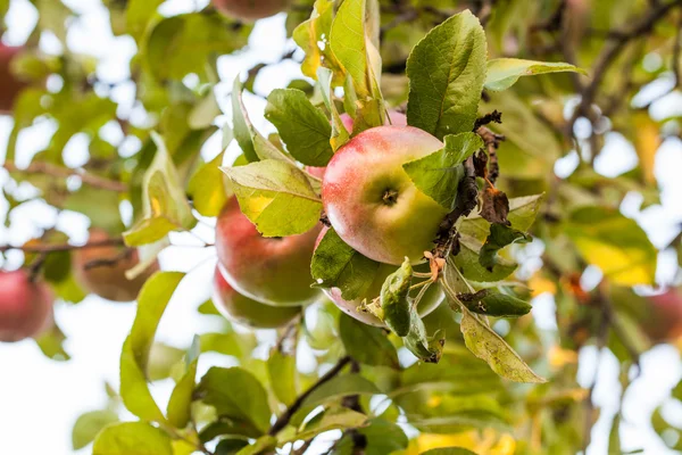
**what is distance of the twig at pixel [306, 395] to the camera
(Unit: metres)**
~0.75 metres

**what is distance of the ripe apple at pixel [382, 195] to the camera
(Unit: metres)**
~0.54 metres

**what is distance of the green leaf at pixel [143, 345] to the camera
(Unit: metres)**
~0.74 metres

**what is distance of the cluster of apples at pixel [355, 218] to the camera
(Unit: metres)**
~0.54 metres

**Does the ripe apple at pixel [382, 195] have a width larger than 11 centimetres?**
No

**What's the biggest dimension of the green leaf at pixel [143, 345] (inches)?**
~4 inches

